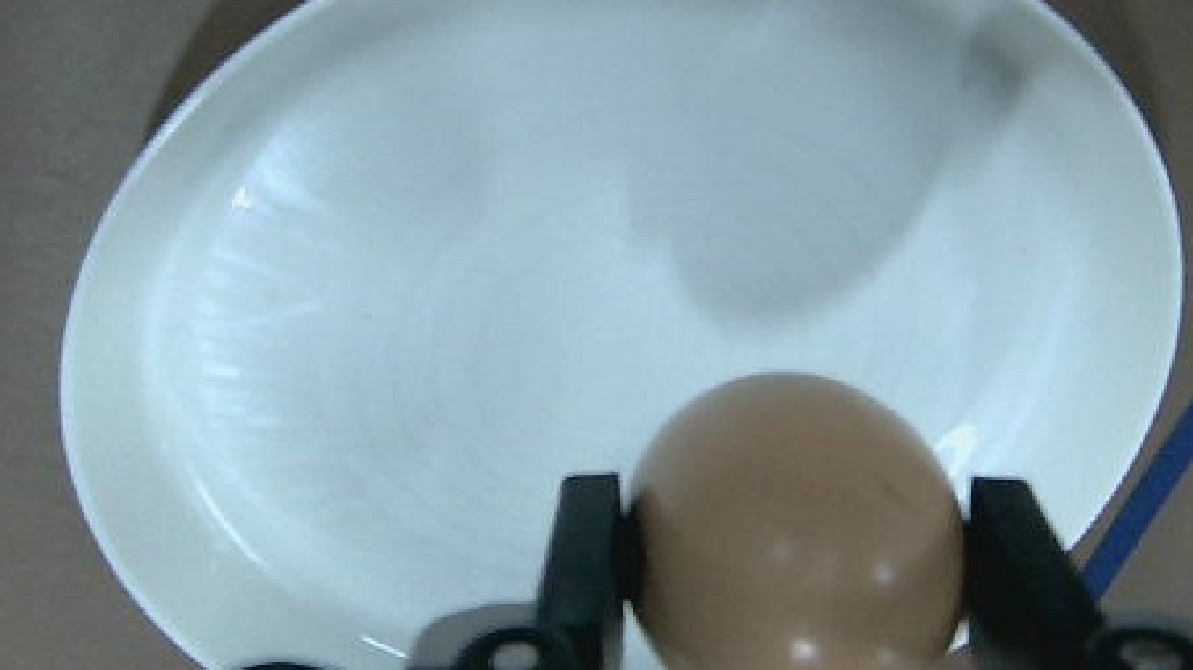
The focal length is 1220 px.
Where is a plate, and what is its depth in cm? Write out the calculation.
Position in the image: (600, 159)
Edges: (60, 389), (1153, 147)
Size in the image = √((1153 − 60)² + (389 − 147)²) = 1119 px
Real size ≈ 17.7 cm
Depth = focal length × real size / size in the image = 1220 × 17.7 / 1119 = 19.3 cm
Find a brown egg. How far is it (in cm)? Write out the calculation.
Position in the image: (801, 515)
Edges: (645, 555), (962, 555)
Size in the image = 962 − 645 = 317 px
Real size ≈ 3.7 cm
Depth = focal length × real size / size in the image = 1220 × 3.7 / 317 = 14.2 cm
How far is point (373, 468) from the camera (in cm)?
22.1
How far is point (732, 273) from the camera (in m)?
0.211
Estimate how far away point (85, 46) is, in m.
0.177
